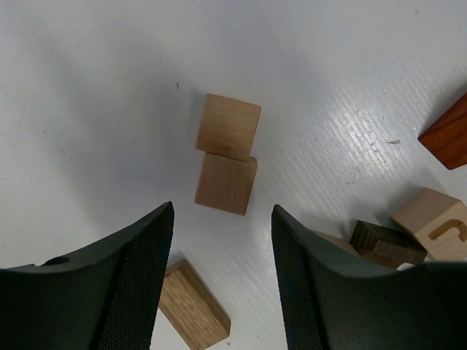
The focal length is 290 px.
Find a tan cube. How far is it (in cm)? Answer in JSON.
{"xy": [433, 216], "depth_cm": 15.3}
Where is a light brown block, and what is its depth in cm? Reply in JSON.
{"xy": [187, 302], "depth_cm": 18.9}
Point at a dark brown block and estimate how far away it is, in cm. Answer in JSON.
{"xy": [445, 138], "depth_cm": 16.2}
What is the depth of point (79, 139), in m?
0.187
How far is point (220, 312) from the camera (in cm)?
19.8
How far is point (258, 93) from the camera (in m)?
0.173
